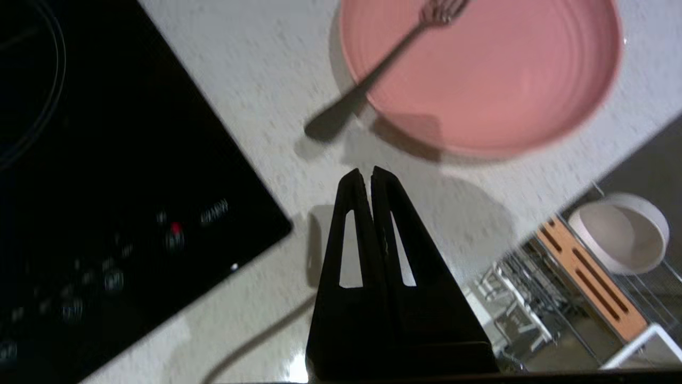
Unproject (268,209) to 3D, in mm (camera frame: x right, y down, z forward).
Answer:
(-48, 9, 240)

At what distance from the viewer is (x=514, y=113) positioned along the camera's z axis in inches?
9.67

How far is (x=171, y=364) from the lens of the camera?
23.1cm

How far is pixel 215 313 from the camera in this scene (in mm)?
236

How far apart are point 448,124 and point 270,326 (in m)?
0.187

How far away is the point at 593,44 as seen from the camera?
0.244m

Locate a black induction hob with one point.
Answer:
(107, 160)

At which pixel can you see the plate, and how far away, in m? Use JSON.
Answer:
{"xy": [506, 90], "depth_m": 0.252}

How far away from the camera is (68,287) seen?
23.2 cm

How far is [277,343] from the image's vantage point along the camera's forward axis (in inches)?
8.97

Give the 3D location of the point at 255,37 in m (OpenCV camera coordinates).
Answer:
(-0.068, -0.132, 0.283)

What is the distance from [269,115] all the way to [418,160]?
0.387 ft

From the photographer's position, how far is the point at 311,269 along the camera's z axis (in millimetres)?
238

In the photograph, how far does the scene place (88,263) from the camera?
23.5cm

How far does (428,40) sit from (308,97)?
0.103 m

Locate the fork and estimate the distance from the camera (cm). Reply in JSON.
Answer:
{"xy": [383, 66], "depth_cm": 25.9}

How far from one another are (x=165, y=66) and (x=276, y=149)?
0.116m
